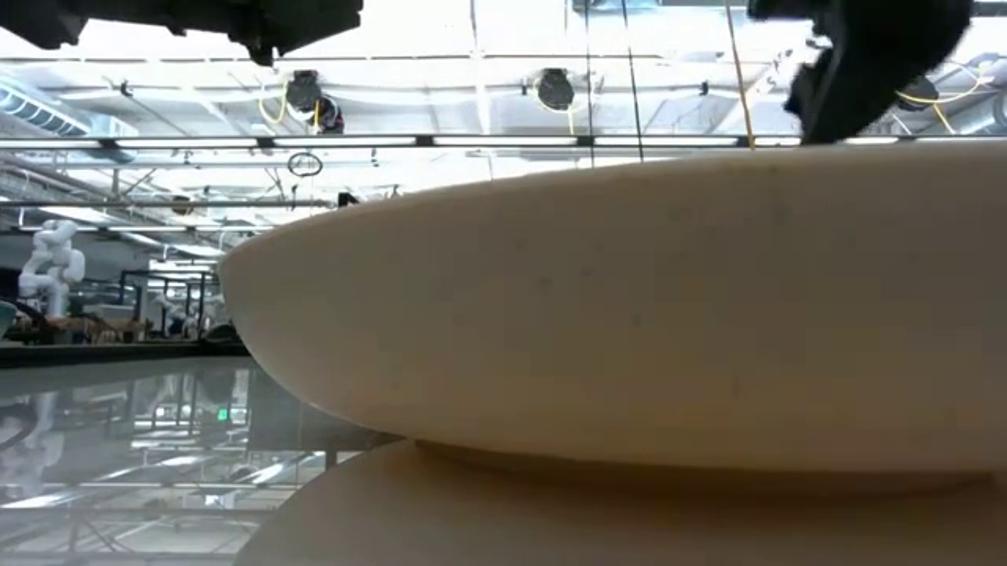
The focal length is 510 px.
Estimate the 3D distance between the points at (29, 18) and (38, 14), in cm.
2.4
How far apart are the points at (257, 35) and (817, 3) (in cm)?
42.1
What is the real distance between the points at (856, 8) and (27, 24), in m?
0.547
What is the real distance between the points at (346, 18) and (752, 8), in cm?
32.1
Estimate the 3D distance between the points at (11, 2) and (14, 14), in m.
0.011
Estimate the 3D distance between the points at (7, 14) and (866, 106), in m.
0.560
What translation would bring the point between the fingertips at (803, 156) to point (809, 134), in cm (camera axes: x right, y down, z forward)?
-0.5, -0.8, -1.5
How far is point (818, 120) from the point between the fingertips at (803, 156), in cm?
2.3
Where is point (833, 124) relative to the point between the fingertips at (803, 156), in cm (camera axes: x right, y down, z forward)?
0.4, -1.2, -1.9
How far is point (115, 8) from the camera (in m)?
0.370
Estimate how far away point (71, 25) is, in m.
0.367
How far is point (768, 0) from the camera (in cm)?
32.0
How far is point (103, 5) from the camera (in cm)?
36.6
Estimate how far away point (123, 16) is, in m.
0.378
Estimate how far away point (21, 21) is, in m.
0.376
